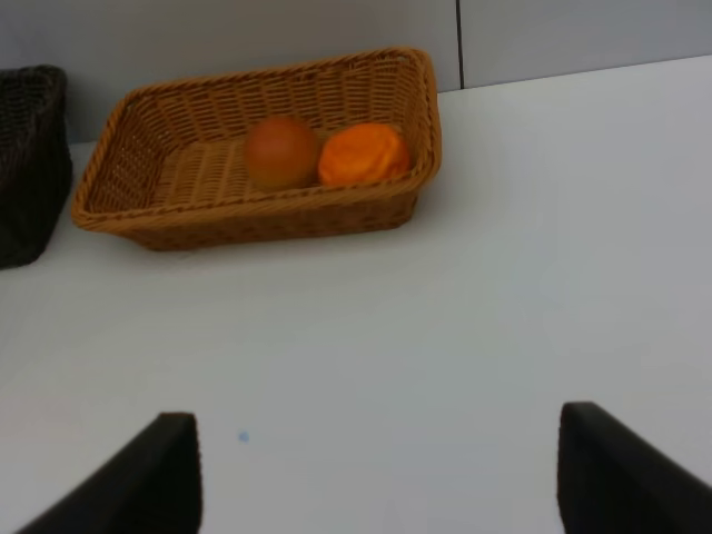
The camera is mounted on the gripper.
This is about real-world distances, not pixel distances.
Q1. How far do you reckon point column 209, row 251 is from point column 48, row 131?
A1. Best guess: 174 mm.

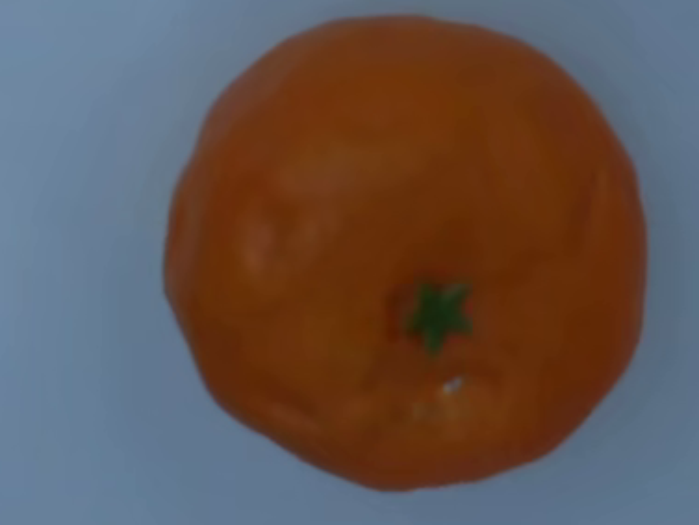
Q2. How far do you reckon point column 477, row 448 is from point column 321, row 127?
A2. Best guess: 53 mm.

